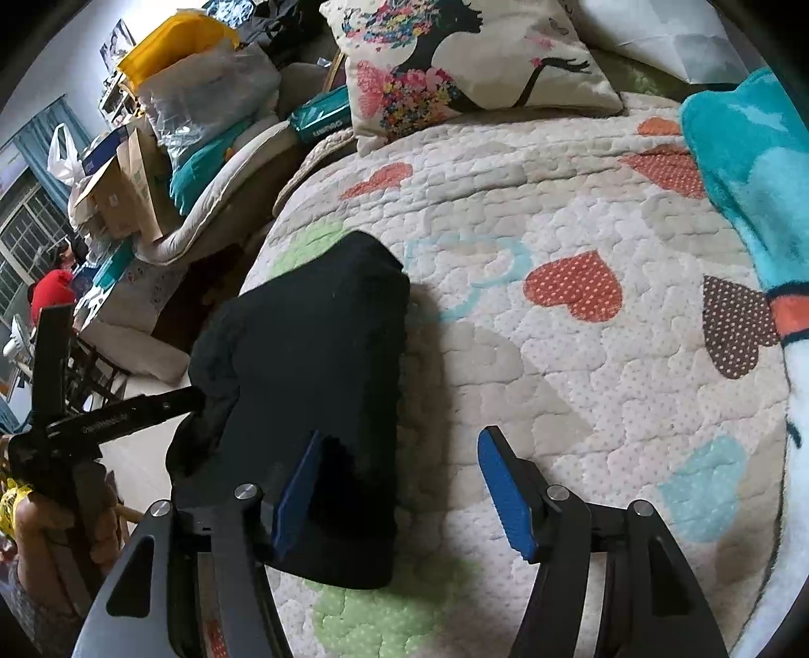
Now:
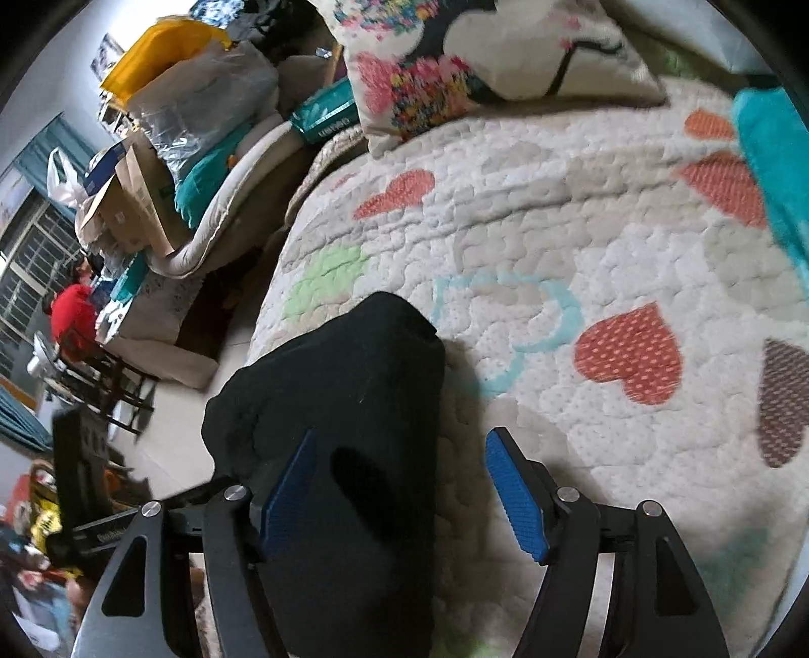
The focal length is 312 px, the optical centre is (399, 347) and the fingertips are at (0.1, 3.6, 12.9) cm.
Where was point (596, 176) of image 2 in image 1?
[549, 163]
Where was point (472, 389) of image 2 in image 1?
[434, 318]
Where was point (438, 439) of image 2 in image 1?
[402, 354]
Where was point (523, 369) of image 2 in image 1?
[479, 299]
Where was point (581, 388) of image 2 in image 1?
[531, 311]
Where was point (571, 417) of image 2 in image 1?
[523, 334]
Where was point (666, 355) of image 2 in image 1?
[606, 286]
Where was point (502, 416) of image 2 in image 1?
[461, 335]
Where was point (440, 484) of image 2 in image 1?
[403, 397]
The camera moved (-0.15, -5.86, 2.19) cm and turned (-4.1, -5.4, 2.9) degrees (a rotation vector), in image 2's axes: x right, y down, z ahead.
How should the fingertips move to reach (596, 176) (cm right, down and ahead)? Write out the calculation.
Same point in image 1: (549, 163)
Lens distortion: too large to triangulate
Depth by eye ≈ 17.0 cm
Right of the camera ≈ 14.5 cm
Down from the camera ≈ -12.7 cm
From the fingertips = (right, down, depth) - fingertips = (14.5, -12.7, 17.0) - (0.1, 3.6, 12.9) = (14.4, -16.3, 4.1) cm
Between the fingers? no
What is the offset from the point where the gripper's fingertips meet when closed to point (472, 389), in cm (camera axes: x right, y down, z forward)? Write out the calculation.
Same point in image 1: (434, 318)
Lens distortion: small
Corrected for the turn = (434, 318) rotated by (4.1, 5.4, -2.9) degrees = (463, 292)
Parallax in y = 292 - 389 = -97 px
Pixels from centre = 292 - 347 = -55 px
Depth = (focal length * move down - pixels from centre * move ahead) / parallax = (312 * (-5.86) - (-55) * 2.19) / (-97) = (-1828.32 - (-120.45)) / (-97) = -1707.87 / (-97) = 17.6 cm
Right of the camera = (x - centre x) * depth / focal length = (472 - 399) * 17.6 / 312 = 4.1 cm
Down from the camera = (y - centre y) * depth / focal length = (389 - 347) * 17.6 / 312 = 2.4 cm
From the fingertips = (right, down, depth) - fingertips = (4.1, 2.4, 17.6) - (0.1, 3.6, 12.9) = (4.0, -1.2, 4.7) cm
Between the fingers? no
